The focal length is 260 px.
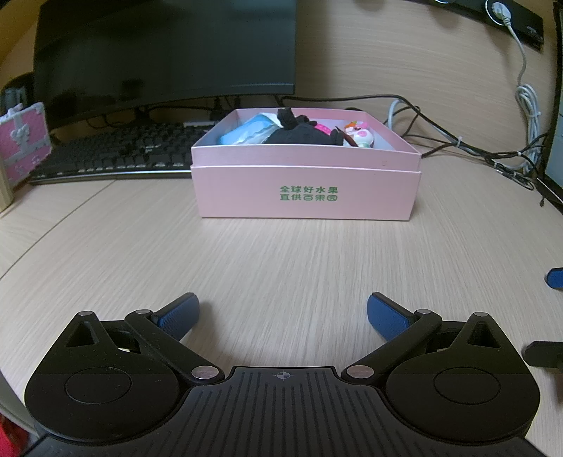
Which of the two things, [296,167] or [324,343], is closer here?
[324,343]

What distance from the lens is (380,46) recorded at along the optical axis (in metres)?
0.370

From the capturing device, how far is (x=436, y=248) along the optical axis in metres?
0.199

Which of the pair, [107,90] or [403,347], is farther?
[107,90]

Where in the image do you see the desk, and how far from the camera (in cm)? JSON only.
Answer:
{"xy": [282, 260], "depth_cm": 19.1}

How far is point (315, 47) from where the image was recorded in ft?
1.321

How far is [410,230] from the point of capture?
220 millimetres

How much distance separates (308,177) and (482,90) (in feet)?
1.514

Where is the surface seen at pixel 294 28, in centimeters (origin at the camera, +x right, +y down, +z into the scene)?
(1.9, -29.3, 29.6)

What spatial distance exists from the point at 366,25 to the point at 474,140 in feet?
1.011

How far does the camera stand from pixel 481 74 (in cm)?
32.9

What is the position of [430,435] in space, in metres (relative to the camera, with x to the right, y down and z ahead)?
(0.031, 0.042, 0.036)

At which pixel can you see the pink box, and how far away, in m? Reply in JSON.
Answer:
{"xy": [306, 190], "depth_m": 0.211}

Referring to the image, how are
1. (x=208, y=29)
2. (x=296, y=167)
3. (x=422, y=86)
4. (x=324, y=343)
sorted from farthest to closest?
1. (x=422, y=86)
2. (x=208, y=29)
3. (x=296, y=167)
4. (x=324, y=343)

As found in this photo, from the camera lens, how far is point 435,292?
0.160 m

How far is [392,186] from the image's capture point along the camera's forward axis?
205 millimetres

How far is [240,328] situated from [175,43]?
447mm

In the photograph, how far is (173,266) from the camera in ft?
0.608

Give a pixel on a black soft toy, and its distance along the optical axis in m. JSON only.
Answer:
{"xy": [296, 132], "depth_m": 0.212}

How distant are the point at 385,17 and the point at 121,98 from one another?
20.58 inches
